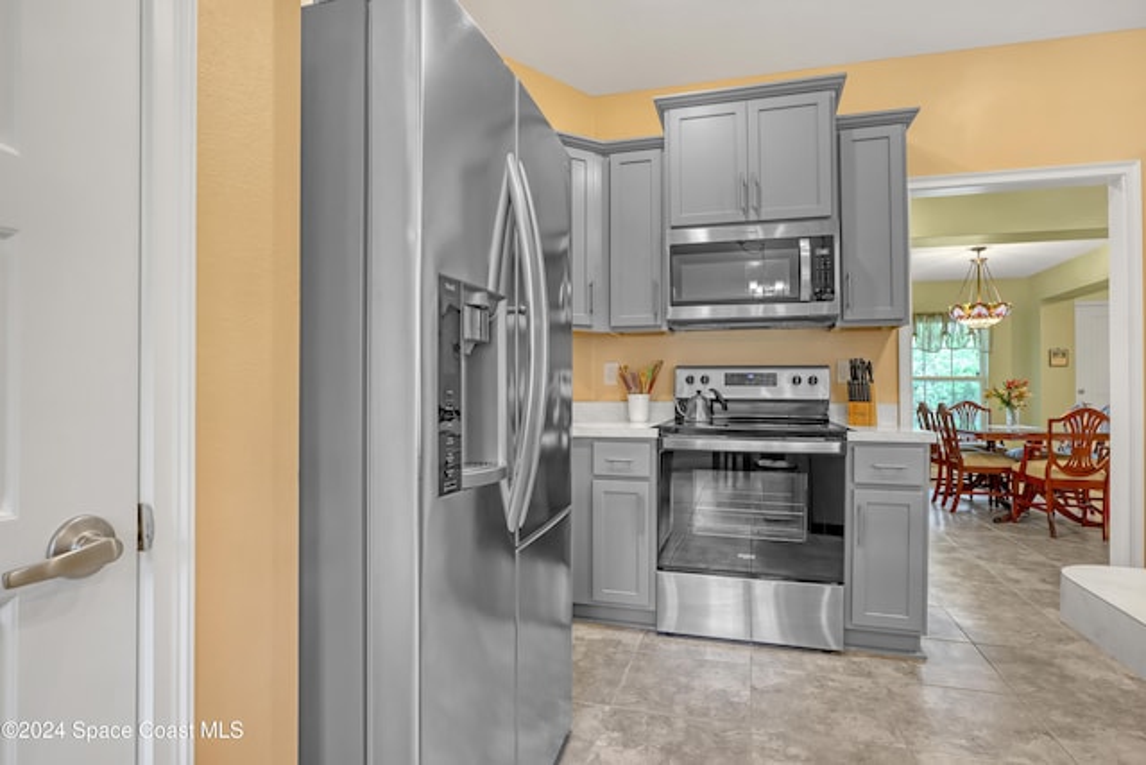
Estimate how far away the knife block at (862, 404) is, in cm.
310.9
